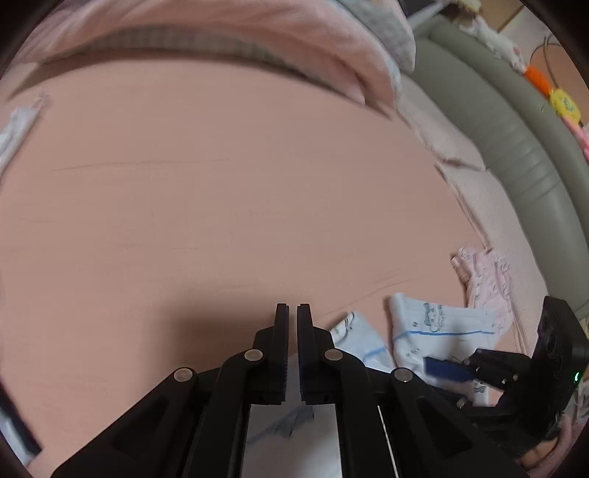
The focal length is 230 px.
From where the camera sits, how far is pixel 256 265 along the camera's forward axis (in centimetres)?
16.1

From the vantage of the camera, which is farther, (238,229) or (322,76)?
(322,76)

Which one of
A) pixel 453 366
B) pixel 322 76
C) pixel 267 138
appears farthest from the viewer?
pixel 322 76

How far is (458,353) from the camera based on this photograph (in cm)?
19.9

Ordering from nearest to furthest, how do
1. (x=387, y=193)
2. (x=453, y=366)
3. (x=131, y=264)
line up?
(x=131, y=264) → (x=453, y=366) → (x=387, y=193)

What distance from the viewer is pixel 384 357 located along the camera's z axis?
15.1 cm

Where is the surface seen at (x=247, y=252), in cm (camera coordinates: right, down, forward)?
(-3.2, 0.0, 16.3)

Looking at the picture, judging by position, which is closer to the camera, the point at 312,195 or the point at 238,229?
the point at 238,229

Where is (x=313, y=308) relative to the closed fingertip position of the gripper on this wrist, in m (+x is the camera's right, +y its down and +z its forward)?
(0.017, 0.007, 0.033)

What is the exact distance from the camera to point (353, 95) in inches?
14.73

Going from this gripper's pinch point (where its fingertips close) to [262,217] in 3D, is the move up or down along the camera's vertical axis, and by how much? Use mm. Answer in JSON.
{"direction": "up", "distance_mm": 62}

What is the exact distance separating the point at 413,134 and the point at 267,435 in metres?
0.659

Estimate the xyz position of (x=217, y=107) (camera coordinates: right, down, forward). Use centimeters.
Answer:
(-9.1, -17.8, 22.7)

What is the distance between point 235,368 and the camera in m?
0.066

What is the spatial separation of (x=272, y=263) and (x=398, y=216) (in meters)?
0.185

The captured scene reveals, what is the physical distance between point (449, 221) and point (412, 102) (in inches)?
18.55

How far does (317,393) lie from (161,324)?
0.344 ft

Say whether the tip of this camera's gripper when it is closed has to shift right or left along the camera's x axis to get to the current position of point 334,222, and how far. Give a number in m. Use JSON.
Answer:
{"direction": "right", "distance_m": 0.041}

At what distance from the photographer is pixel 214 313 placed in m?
0.136

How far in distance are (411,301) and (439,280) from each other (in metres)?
0.082

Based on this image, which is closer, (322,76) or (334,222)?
(334,222)

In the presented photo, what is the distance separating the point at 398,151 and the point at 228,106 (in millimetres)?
309

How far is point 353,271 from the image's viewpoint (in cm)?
19.3

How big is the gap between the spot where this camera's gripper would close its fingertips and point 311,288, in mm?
43

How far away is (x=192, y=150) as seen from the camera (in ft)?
0.606

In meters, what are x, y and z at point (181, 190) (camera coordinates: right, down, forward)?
(-0.088, -0.050, 0.163)

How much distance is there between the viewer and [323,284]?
175 mm
